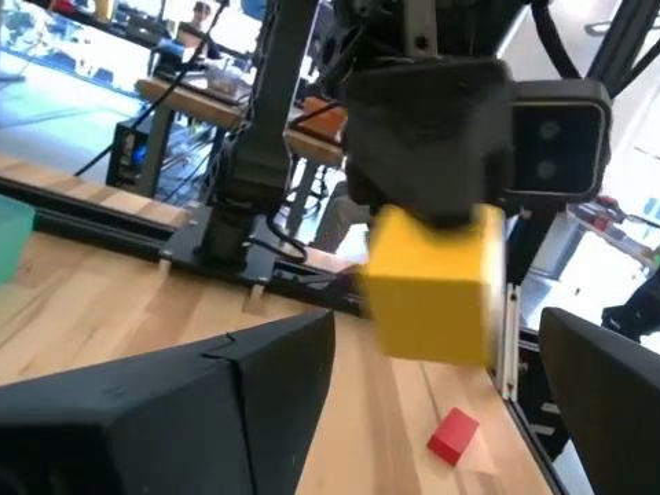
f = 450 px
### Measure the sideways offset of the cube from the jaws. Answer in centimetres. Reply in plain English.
Just about 0.2 cm left.

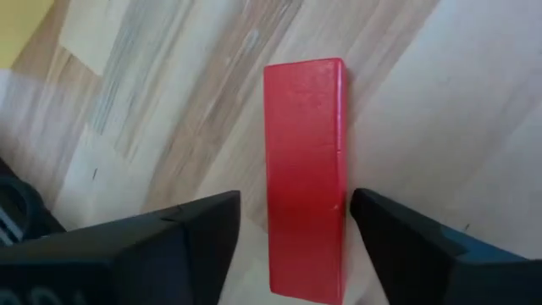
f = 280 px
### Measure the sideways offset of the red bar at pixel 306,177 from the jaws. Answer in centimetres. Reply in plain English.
Just about 0.1 cm right.

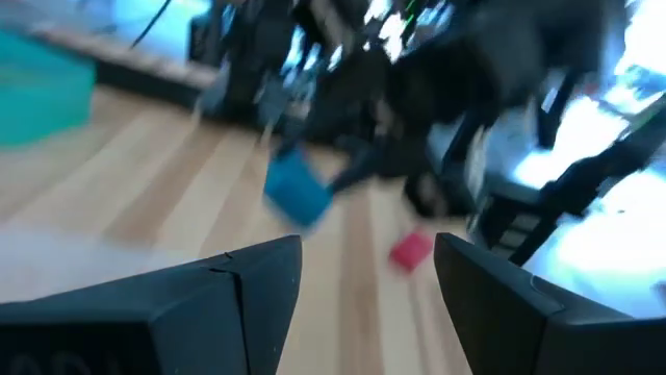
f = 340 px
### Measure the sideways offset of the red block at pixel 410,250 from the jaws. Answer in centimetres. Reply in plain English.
Just about 7.4 cm right.

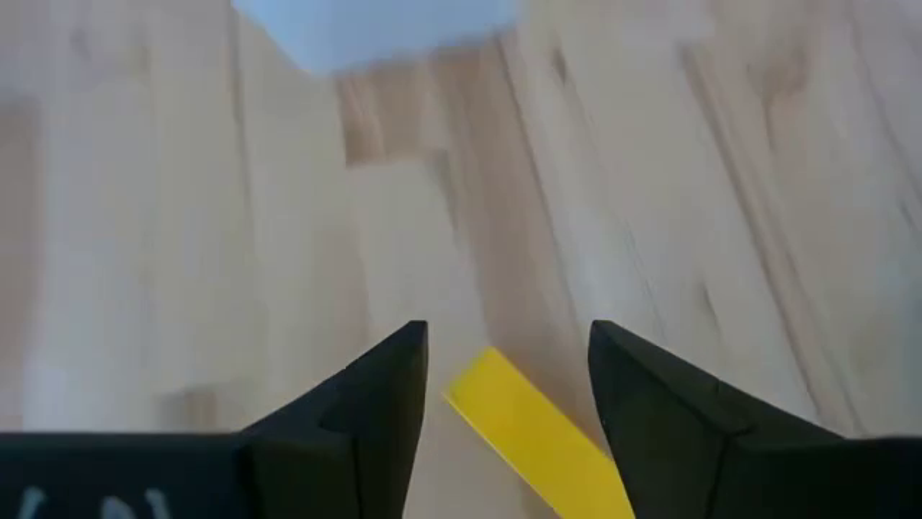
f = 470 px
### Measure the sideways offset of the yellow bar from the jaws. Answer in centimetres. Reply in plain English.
Just about 1.5 cm right.

